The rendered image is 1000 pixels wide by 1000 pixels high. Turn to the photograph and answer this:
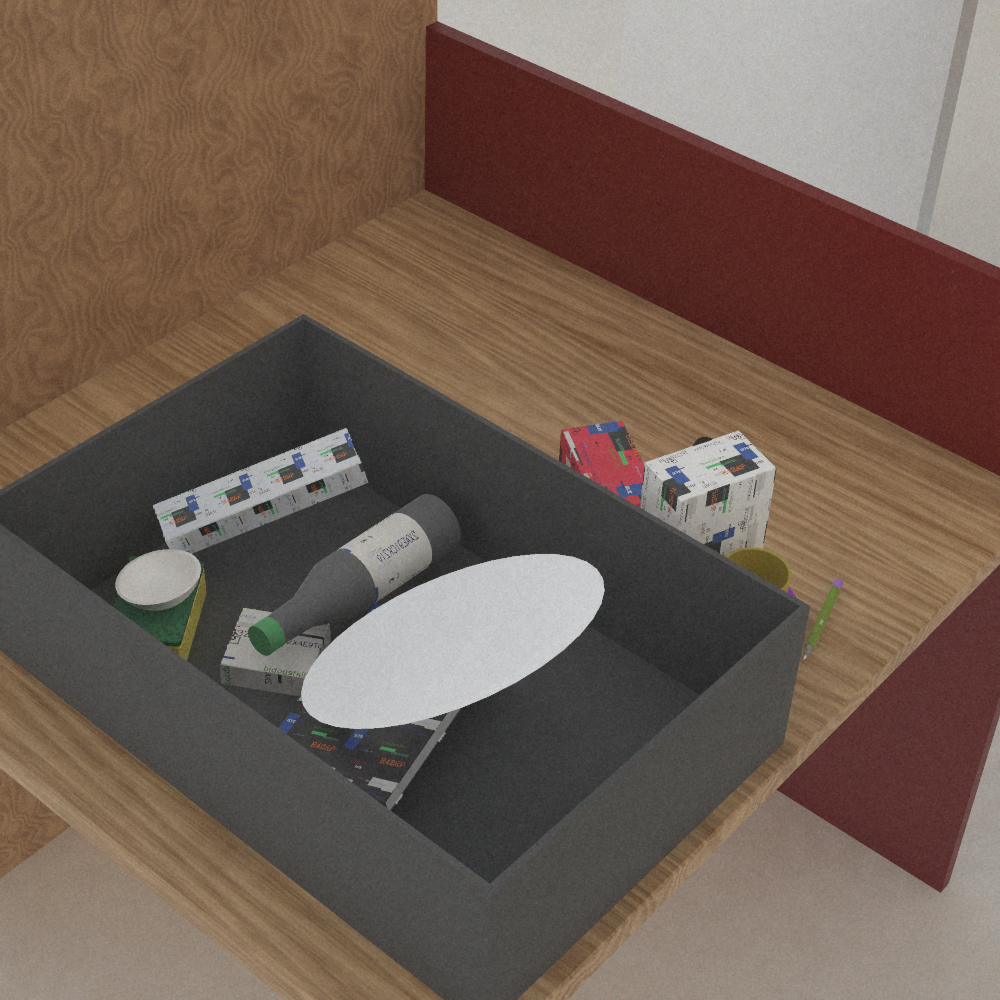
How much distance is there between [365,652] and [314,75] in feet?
2.636

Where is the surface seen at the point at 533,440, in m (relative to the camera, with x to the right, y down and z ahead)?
(0.035, -0.063, 1.985)

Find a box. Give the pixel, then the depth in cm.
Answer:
(261, 493), 173.6 cm

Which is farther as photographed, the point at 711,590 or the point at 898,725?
the point at 898,725

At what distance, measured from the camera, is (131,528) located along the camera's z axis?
5.878 ft

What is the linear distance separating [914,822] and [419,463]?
2.889 ft

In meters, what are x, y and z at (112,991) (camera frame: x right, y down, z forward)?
(-0.454, 0.575, 2.207)

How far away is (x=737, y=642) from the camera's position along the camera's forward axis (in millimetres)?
1640

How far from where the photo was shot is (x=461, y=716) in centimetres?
168.2

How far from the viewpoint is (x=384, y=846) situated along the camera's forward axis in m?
1.404

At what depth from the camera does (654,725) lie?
168.1 centimetres

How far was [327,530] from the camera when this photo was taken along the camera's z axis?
1.863 meters

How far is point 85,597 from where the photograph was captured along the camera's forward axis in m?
1.547

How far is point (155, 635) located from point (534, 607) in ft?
1.207

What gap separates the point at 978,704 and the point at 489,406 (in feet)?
2.169

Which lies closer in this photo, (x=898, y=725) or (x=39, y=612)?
(x=39, y=612)

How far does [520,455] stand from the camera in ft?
5.637

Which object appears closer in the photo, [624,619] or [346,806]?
[346,806]

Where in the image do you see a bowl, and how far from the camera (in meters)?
(158, 579), 1.736 meters
